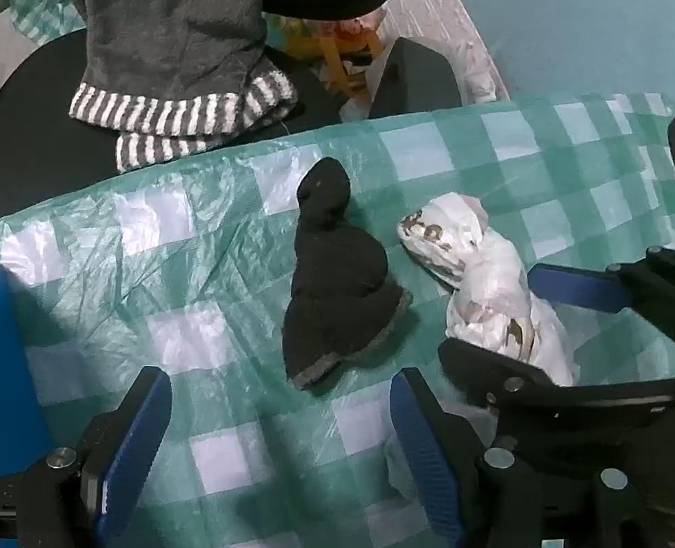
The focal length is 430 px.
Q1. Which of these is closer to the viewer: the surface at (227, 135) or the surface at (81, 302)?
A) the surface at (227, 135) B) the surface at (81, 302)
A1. B

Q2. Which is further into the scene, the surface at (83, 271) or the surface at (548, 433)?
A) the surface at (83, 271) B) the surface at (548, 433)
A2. A

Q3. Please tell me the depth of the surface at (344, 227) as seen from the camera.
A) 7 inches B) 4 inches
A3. A

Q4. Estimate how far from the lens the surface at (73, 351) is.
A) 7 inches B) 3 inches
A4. A

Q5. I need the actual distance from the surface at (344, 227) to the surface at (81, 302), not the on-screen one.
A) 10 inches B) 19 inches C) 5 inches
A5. C

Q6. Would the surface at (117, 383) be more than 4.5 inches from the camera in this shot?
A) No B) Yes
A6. B

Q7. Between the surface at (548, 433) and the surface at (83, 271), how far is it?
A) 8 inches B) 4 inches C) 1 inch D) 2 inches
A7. A

